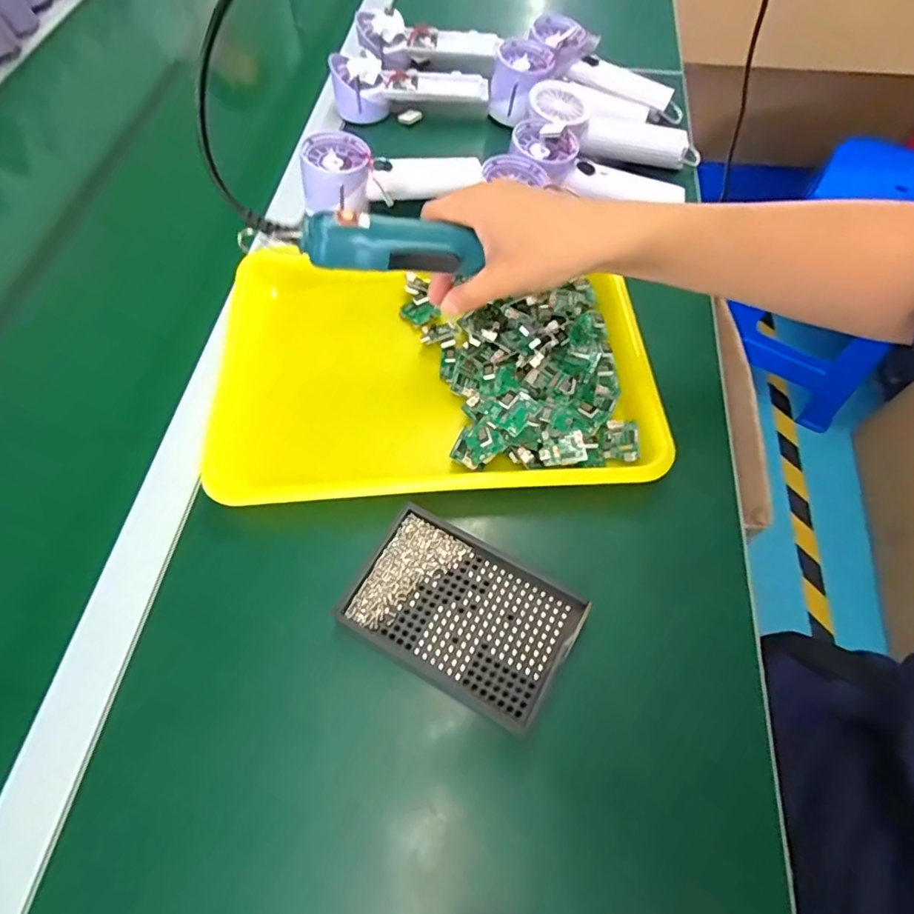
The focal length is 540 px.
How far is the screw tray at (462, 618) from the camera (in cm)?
34.0
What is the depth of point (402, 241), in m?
0.343
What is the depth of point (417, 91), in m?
0.591
